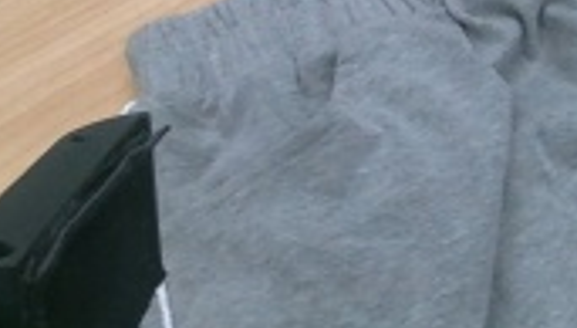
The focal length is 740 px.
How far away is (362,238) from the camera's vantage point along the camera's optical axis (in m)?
0.223

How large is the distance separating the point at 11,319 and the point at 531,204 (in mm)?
214

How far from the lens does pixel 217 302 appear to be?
0.228 metres

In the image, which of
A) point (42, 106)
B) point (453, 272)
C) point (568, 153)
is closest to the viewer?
point (453, 272)

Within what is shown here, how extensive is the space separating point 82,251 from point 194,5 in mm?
265

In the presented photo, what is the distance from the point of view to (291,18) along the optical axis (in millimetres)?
291

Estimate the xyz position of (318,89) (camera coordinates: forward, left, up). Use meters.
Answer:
(0.269, -0.012, 0.028)

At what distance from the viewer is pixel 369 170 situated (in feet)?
0.779

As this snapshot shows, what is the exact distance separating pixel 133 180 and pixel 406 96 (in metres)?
0.180

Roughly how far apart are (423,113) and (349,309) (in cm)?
7.6

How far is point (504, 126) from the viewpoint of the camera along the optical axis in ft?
0.809

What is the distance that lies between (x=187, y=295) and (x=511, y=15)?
15.6 centimetres

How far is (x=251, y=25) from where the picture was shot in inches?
11.34

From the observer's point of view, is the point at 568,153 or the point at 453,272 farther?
the point at 568,153

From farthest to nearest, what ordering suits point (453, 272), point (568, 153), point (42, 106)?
point (42, 106), point (568, 153), point (453, 272)

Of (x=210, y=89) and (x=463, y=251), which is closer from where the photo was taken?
(x=463, y=251)

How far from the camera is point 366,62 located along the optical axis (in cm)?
26.7

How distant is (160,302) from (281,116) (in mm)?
74

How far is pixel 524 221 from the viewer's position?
0.248m

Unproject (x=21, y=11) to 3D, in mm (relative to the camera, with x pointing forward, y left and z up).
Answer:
(342, 122, 70)

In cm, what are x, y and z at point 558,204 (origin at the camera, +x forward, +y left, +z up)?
(25.0, -9.4, -1.4)

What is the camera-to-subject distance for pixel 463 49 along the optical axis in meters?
0.267
